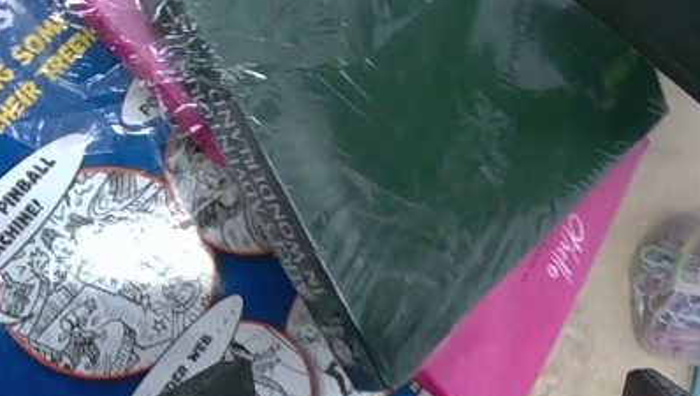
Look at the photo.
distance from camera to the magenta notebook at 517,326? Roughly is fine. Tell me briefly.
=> 8 inches from the camera.
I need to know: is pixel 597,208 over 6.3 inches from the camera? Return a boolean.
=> True
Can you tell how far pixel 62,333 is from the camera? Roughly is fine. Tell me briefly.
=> Depth: 6 inches.
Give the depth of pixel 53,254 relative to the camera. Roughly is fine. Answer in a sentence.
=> That's 6 inches.
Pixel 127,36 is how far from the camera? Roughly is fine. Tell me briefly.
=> 6 inches, roughly.
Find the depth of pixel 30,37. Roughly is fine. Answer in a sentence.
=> That's 6 inches.
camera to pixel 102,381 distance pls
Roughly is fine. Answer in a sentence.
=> It's 6 inches away.
